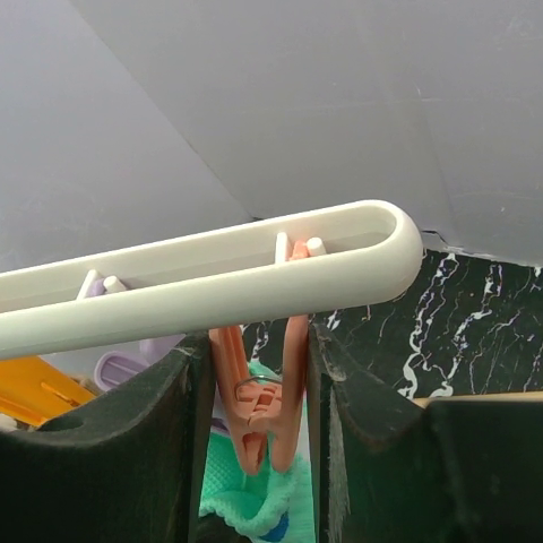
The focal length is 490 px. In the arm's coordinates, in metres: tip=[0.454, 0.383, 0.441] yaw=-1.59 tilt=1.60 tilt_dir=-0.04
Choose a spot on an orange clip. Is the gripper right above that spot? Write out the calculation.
Orange clip: pixel (263, 404)
Where the gripper would land: (260, 334)
Gap right in the image ≈ -0.004 m
Gap up in the image ≈ -0.019 m
Image right, in the arm's axes = (cos(yaw), sin(yaw)) = (cos(-1.59), sin(-1.59)) = (-0.019, -1.000)
Image up, in the arm's axes = (-sin(yaw), cos(yaw)) = (1.000, -0.019)
Move = gap right × image right + gap up × image up = -0.004 × (-0.019, -1.000) + (-0.019) × (1.000, -0.019) = (-0.019, 0.004) m
New position = tip + move = (0.454, 0.383) + (-0.019, 0.004) = (0.435, 0.387) m
Distance to move = √((-0.019)² + 0.004²) = 0.019 m
Lined up (within 0.02 m)? 0.019 < 0.02, so yes
